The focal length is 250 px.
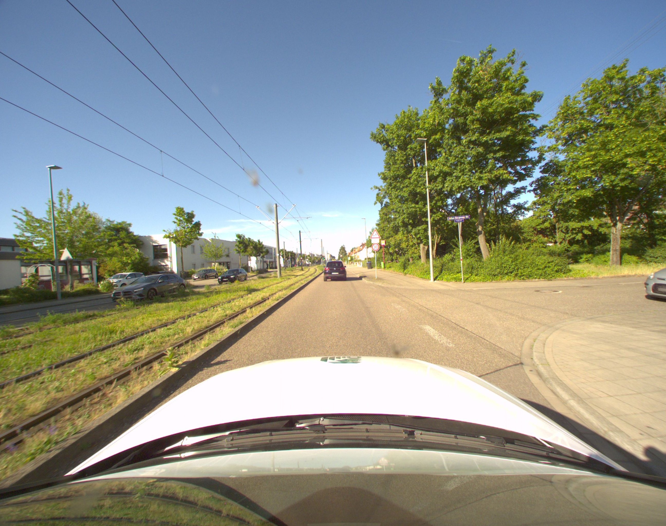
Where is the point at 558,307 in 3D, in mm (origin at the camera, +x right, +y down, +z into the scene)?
(6392, 1309, 7218)

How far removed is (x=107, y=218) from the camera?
136 feet

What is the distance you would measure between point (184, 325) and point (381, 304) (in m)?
5.94

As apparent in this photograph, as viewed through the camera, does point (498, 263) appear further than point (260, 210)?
No

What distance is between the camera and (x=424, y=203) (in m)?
17.1

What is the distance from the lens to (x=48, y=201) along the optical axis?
17349 mm

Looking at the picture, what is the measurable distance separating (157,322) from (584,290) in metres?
15.1

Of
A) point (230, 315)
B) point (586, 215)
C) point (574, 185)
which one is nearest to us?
point (230, 315)

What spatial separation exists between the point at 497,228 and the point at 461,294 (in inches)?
430

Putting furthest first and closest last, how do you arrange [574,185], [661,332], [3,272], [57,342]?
1. [3,272]
2. [574,185]
3. [57,342]
4. [661,332]

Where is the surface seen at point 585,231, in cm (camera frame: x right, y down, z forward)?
(3409, -413, 3431)

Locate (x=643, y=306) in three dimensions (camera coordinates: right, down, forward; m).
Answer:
(8.48, 1.22, 6.91)

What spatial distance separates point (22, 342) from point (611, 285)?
1963 centimetres

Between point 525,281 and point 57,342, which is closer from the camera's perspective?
point 57,342

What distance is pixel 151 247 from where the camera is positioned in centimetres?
4114

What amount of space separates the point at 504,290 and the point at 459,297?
2842mm

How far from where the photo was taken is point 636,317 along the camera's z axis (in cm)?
559

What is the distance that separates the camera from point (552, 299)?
837cm

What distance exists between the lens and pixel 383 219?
26.4m

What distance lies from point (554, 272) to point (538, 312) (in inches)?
386

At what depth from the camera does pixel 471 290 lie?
448 inches

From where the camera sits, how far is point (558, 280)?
13365mm
